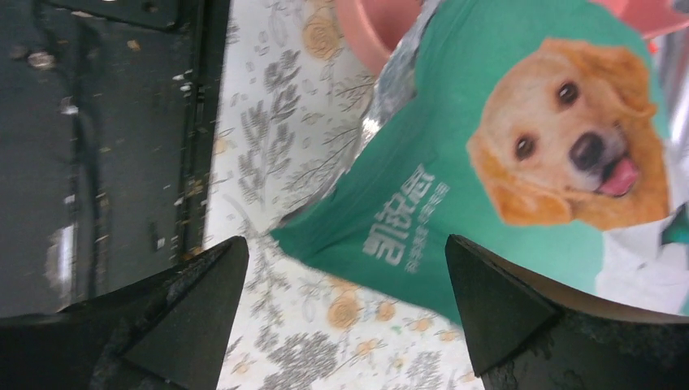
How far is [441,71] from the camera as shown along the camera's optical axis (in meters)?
0.18

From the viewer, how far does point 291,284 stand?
0.28 meters

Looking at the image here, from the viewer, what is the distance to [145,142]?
222 millimetres

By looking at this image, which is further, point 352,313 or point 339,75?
point 352,313

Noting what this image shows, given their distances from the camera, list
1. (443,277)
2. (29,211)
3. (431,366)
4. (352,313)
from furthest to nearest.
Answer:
(431,366)
(352,313)
(29,211)
(443,277)

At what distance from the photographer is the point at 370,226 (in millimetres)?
181

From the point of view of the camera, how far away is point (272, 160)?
251 millimetres

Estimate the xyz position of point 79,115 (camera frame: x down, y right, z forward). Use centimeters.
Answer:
(-4.9, -15.9, 20.6)

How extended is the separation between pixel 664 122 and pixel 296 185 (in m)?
0.23

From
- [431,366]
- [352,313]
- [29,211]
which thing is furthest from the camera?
[431,366]

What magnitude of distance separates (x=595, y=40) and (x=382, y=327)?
0.848 feet

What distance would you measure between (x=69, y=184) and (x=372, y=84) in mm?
210

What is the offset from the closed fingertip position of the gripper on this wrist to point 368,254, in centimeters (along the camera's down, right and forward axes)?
(1.0, 1.1, 2.7)

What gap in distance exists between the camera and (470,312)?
0.395 ft

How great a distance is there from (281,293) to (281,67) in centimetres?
16.8

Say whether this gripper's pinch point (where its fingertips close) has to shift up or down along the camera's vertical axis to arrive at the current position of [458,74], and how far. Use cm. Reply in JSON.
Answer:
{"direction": "up", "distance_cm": 8.6}

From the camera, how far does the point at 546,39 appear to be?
19.4 centimetres

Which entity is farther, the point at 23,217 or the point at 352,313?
the point at 352,313

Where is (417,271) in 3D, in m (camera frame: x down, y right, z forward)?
(0.038, 0.036, 0.182)

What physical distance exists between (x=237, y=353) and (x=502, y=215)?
0.22m

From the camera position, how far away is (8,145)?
7.79 inches

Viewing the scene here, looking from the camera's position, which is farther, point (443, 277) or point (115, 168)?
point (115, 168)

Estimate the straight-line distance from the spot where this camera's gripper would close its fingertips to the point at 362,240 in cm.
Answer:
3.0

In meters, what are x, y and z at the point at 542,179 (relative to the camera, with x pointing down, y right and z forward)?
(-0.012, 0.113, 0.202)

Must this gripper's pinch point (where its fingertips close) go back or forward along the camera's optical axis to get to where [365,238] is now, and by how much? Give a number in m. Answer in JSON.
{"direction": "forward", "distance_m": 0.029}

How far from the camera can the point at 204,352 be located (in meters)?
0.10

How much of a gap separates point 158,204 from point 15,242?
0.08 m
